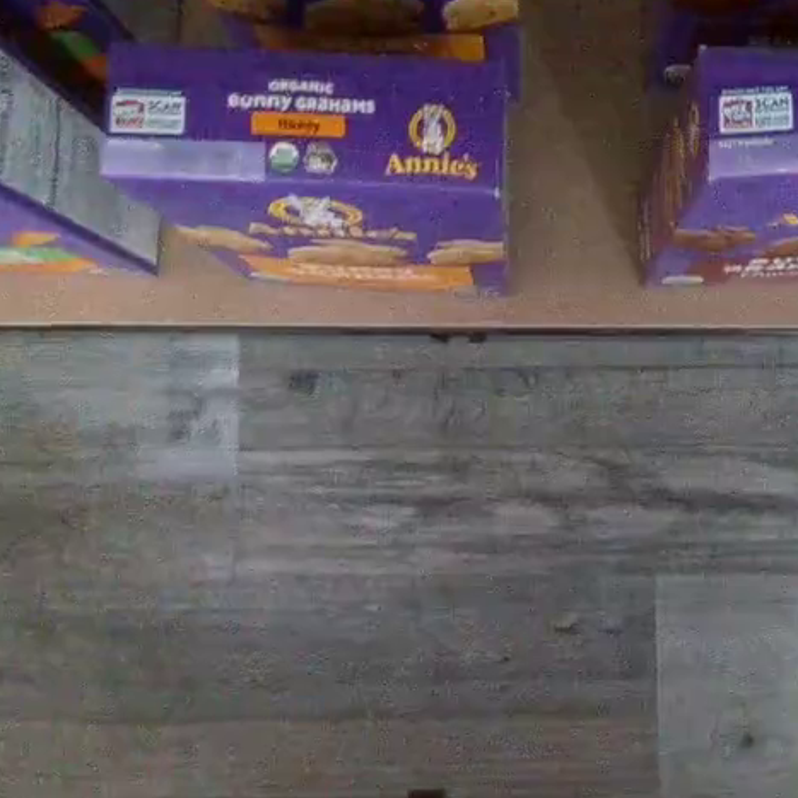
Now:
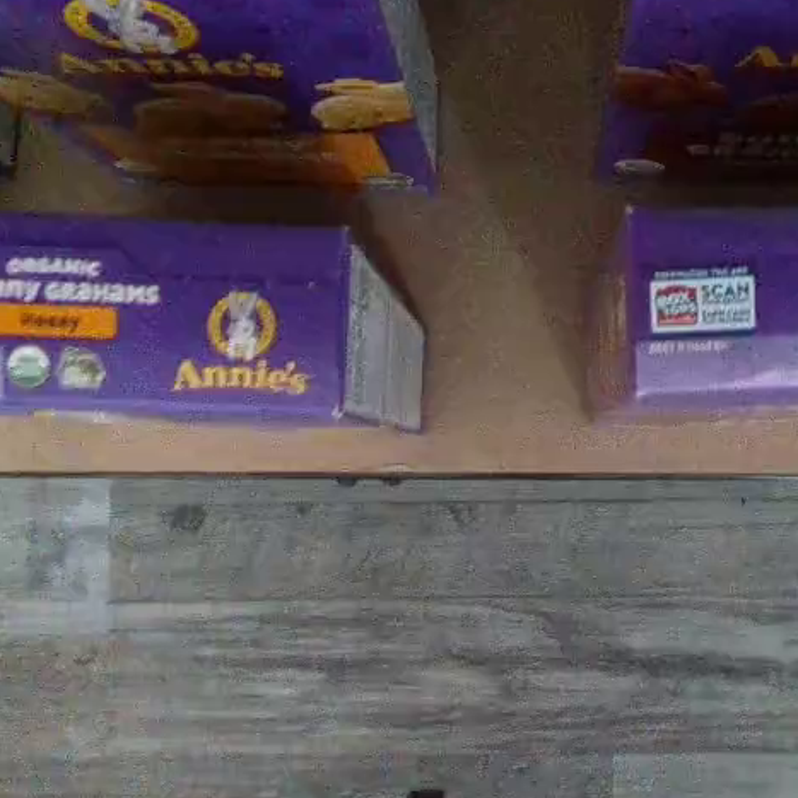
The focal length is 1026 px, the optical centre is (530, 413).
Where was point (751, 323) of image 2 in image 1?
[789, 126]
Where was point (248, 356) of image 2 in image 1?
[436, 150]
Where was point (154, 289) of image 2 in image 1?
[371, 103]
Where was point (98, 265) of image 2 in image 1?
[332, 86]
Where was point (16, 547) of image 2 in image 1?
[160, 404]
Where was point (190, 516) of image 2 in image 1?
[305, 380]
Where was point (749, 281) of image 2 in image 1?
[788, 95]
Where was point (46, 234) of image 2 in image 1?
[292, 65]
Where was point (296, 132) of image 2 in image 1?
[424, 33]
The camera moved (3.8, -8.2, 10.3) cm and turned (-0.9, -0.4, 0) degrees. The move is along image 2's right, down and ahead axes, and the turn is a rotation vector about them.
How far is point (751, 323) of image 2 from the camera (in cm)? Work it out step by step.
Match in image 1: (789, 126)
Lens distortion: small
With the camera's turn undone = (789, 126) rotated by (0.9, 0.4, 0) degrees = (798, 108)
Disparity in y = 108 - 323 = -215 px
Pixels from centre = 108 - 413 = -305 px
Depth = (focal length · move down - pixels from centre · move ahead) / disparity = (1026 · (-8.2) - (-305) · 10.3) / (-215) = (-8413.2 - (-3141.5)) / (-215) = -5271.7 / (-215) = 24.5 cm
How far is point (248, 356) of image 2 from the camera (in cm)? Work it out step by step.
Match in image 1: (436, 150)
Lens distortion: small
With the camera's turn undone = (436, 150) rotated by (0.9, 0.4, 0) degrees = (443, 133)
Disparity in y = 133 - 356 = -223 px
Pixels from centre = 133 - 413 = -280 px
Depth = (focal length · move down - pixels from centre · move ahead) / disparity = (1026 · (-8.2) - (-280) · 10.3) / (-223) = (-8413.2 - (-2884)) / (-223) = -5529.2 / (-223) = 24.8 cm
